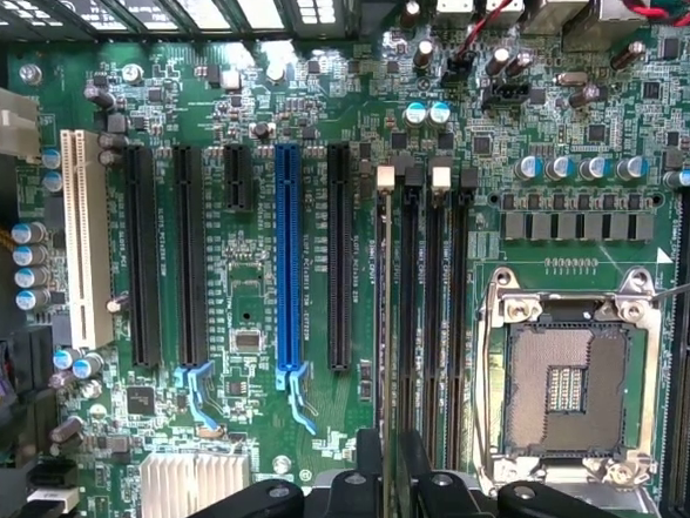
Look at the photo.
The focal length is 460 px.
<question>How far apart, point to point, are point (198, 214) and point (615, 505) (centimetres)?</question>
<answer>20.8</answer>
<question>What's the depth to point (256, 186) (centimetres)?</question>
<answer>19.2</answer>
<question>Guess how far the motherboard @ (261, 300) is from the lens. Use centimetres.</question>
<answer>19.6</answer>
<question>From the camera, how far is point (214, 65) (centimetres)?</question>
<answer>18.9</answer>
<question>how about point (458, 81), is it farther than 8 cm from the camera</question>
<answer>Yes</answer>
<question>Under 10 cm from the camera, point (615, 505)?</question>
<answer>No</answer>
